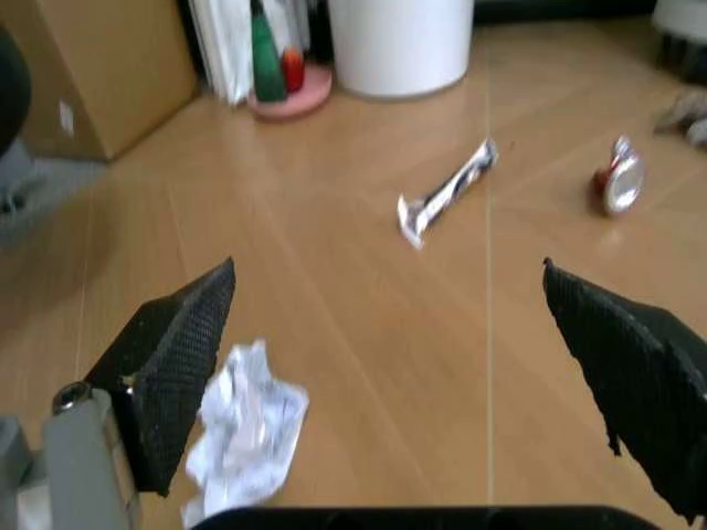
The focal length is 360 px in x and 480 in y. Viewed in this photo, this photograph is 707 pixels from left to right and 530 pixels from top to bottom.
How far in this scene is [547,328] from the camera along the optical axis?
1.347ft

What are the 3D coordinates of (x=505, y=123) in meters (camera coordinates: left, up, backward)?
(-0.328, 0.228, -0.742)

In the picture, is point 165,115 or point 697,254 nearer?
point 697,254

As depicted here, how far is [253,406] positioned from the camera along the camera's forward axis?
347 millimetres

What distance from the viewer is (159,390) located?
0.08 metres

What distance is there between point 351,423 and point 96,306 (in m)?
0.41

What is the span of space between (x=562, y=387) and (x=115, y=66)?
0.97 metres

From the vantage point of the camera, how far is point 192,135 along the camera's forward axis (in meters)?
0.89

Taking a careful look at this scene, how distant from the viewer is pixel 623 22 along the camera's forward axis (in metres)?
1.07

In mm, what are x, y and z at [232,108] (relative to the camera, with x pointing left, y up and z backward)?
(316, 326, -972)

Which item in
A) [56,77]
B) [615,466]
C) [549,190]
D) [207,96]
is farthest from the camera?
[207,96]

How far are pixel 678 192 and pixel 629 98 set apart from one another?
0.29m

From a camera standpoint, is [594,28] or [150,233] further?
[594,28]

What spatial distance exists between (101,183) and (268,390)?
0.65 meters

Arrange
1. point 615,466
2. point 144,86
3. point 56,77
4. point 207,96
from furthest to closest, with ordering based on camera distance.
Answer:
point 207,96 > point 144,86 > point 56,77 > point 615,466

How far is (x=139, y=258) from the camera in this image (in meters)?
0.58

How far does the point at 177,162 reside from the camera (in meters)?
0.79

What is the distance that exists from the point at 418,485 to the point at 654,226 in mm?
450

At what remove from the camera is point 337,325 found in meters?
0.45

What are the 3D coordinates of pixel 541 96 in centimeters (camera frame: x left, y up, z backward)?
(-44.0, 29.3, -80.6)

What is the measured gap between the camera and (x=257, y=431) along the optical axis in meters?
0.34

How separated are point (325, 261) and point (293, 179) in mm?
213

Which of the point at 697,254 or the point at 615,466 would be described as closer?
the point at 615,466
